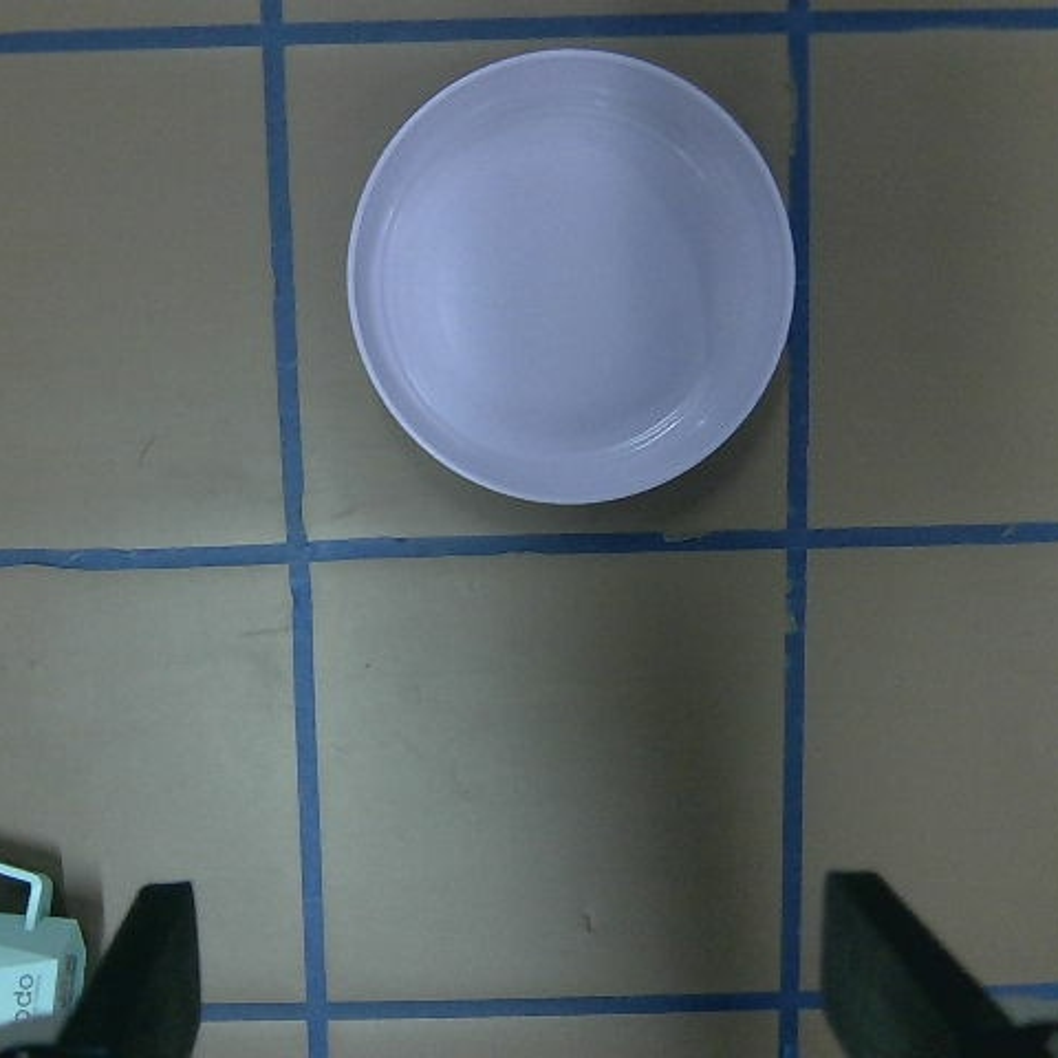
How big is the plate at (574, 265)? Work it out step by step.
Real span ≈ 19.9 cm
Edges: (470, 476), (671, 74)
Apparent span = sqrt((671 - 470)^2 + (476 - 74)^2) = 449 px
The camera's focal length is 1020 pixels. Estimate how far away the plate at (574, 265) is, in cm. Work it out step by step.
Depth = focal length * real span / apparent span = 1020 * 19.9 / 449 = 45.2 cm
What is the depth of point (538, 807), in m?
0.514
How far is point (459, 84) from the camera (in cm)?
45.1
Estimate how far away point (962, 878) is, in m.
0.520
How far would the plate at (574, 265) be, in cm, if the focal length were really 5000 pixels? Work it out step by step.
Depth = focal length * real span / apparent span = 5000 * 19.9 / 449 = 221.6 cm
